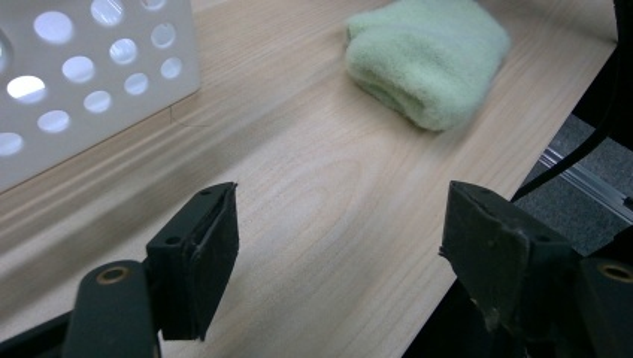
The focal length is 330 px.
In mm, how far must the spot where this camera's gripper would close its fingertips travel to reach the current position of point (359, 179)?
32

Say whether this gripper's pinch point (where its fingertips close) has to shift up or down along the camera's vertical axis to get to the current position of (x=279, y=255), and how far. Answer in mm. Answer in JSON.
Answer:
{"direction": "down", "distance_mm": 21}

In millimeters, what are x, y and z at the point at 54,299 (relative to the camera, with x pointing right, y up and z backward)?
(-83, -38, -102)

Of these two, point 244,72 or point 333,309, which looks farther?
point 244,72

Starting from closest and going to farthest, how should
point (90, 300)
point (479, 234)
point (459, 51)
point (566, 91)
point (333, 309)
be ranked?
point (90, 300) < point (479, 234) < point (333, 309) < point (459, 51) < point (566, 91)

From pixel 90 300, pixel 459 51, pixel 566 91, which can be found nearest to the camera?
pixel 90 300

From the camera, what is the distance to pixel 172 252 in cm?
6.3

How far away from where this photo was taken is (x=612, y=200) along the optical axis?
0.959 meters

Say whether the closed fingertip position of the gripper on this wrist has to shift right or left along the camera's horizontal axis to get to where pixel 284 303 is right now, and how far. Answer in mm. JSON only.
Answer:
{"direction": "left", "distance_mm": 21}

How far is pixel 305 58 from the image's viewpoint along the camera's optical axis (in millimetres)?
178

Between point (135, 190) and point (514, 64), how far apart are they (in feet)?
0.741

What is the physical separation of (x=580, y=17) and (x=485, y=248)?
0.899 ft

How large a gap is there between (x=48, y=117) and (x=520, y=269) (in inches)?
5.54

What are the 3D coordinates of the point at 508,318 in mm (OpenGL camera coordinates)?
(40, -29, -66)

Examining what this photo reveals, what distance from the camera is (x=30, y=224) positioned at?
0.112 metres

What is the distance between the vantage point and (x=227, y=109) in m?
0.151

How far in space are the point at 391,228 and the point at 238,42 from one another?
127 mm

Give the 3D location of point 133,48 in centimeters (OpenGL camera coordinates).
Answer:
(-6.3, 4.5, -11.0)

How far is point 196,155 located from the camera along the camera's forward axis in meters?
0.136

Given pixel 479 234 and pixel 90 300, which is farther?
pixel 479 234

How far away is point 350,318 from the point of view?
114mm

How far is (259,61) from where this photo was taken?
17.1 cm

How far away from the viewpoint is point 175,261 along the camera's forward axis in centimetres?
6.3

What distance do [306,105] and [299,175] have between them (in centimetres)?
4.1

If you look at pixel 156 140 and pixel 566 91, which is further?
pixel 566 91

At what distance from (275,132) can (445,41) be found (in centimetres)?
9.3

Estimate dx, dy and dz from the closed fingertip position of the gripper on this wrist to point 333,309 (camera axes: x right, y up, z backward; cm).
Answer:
(-0.4, -3.9, -0.1)
